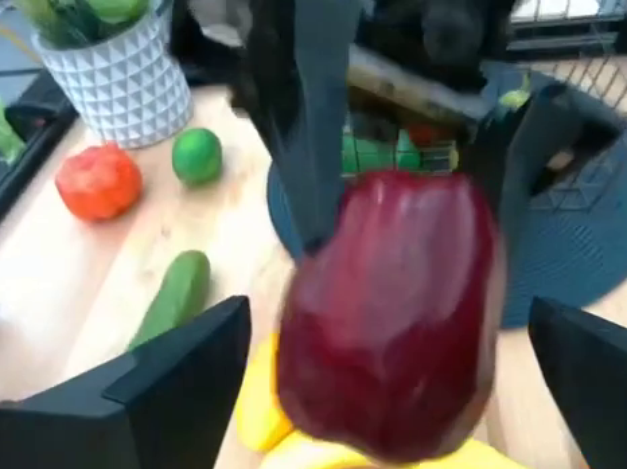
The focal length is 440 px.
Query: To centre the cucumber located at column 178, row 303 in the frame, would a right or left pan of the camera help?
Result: left
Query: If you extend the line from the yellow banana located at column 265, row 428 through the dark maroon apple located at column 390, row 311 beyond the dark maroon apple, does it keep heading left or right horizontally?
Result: right
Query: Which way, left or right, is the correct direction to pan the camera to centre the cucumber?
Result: left
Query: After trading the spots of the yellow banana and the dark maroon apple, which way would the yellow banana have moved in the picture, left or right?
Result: right
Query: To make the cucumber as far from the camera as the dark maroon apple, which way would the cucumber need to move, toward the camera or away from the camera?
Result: toward the camera
